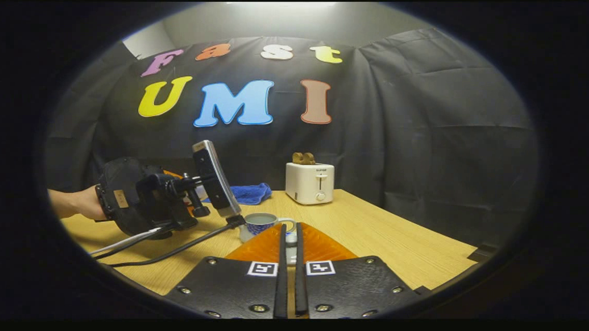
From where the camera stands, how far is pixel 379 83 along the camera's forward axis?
0.692 metres

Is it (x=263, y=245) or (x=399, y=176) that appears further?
(x=399, y=176)

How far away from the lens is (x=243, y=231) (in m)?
0.258

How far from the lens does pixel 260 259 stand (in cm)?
7.9

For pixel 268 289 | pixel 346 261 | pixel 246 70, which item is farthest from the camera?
pixel 246 70

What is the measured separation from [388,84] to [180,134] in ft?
3.337

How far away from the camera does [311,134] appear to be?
0.748 meters

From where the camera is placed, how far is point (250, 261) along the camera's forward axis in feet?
0.230

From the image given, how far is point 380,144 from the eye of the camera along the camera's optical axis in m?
0.684

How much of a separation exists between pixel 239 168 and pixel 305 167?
1.095ft

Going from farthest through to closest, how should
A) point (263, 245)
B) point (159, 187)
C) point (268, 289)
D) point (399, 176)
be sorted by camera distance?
point (399, 176) > point (159, 187) > point (263, 245) > point (268, 289)

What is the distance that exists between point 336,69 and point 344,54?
0.642 feet

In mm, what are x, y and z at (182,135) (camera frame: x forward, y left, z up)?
(647, 505, 165)

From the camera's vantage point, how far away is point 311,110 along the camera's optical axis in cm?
74.0

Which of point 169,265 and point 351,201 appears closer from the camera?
point 169,265

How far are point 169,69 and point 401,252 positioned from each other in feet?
4.258

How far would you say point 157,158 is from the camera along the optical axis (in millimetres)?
637

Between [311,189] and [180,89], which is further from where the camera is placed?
[180,89]

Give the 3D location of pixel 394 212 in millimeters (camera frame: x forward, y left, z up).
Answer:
(596, -421, -209)

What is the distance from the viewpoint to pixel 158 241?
0.204 m

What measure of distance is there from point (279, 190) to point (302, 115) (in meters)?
0.391

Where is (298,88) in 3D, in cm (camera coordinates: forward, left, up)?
(73.2, -3.0, 41.1)

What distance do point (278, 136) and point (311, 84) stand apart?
343 millimetres
